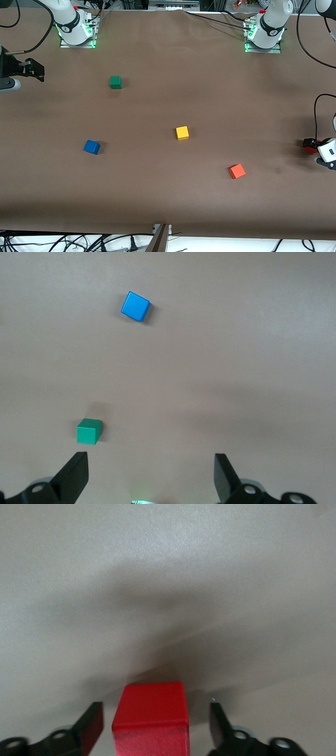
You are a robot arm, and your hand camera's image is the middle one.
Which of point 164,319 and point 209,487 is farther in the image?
point 209,487

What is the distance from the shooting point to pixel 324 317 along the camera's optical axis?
530 millimetres

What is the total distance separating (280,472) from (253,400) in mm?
252

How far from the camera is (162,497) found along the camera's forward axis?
0.661 m

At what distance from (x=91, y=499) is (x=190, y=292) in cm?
66.8

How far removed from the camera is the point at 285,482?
0.650 m

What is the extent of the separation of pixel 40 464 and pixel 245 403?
0.621 m

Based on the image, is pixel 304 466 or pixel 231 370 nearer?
pixel 231 370

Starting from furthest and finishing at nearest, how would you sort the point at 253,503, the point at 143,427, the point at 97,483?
the point at 97,483 → the point at 143,427 → the point at 253,503

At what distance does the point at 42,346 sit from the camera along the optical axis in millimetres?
544

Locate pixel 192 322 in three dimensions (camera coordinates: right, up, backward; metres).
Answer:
(0.060, 0.136, -0.533)

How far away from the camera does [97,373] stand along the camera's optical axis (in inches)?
22.16

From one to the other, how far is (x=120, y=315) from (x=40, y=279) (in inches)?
7.94

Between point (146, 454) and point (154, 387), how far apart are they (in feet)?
0.671

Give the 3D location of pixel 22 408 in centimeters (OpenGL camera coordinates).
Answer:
(-40.1, -8.4, -58.6)

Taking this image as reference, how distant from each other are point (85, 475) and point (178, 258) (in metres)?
0.497

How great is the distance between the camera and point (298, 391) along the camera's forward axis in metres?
0.578

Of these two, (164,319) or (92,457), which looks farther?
(92,457)

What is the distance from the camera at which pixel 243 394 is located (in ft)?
1.901

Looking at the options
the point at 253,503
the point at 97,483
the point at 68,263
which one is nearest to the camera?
the point at 253,503

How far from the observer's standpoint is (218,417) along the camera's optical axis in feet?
1.955

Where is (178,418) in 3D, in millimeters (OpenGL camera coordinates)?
(28, -114, -597)

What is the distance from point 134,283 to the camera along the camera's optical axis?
1.671ft
